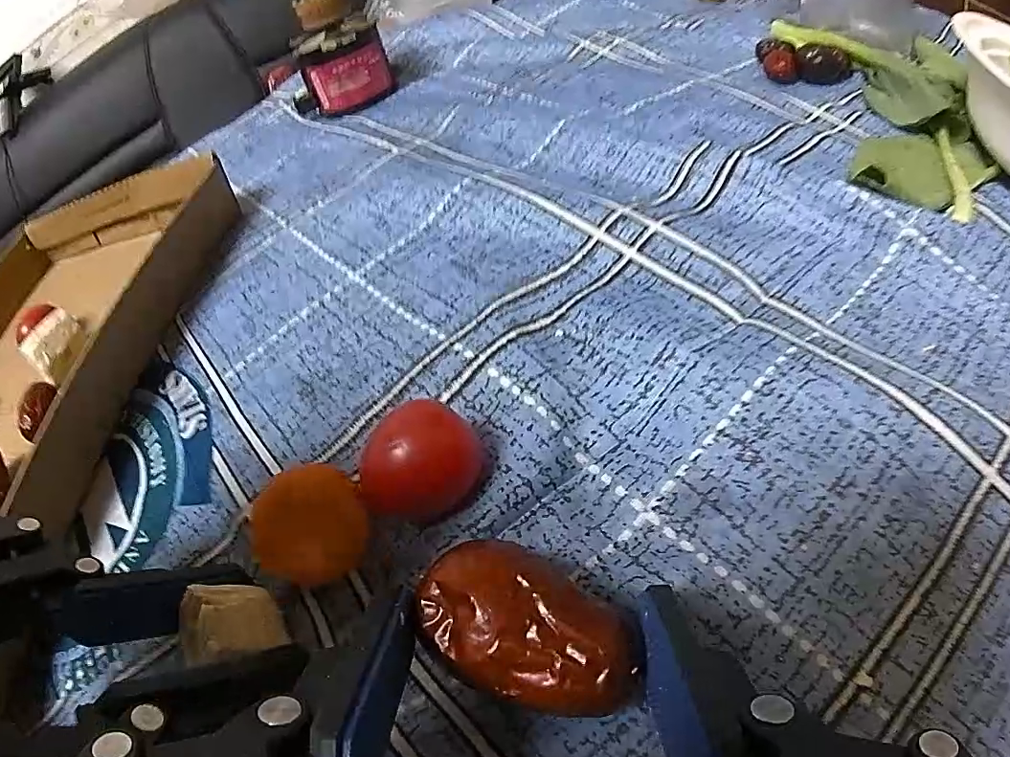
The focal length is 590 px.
(1) Compared with the wrinkled red date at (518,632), which side is the orange fruit at (305,515) on in the image, left or right?
Solution: left
(2) Which way, up or down in the image, would the orange fruit at (305,515) have to slide to end up at the wrinkled red date?
Solution: down
